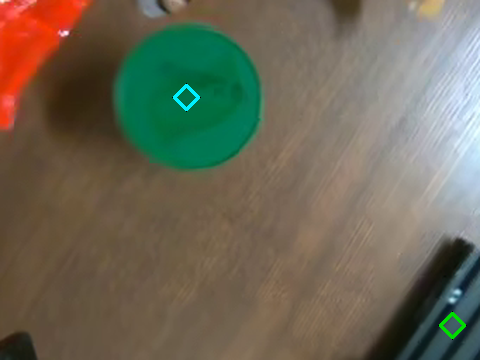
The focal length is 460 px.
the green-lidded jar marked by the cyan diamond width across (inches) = 2.5
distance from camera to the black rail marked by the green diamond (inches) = 12.0
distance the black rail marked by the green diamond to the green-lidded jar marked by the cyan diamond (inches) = 9.0
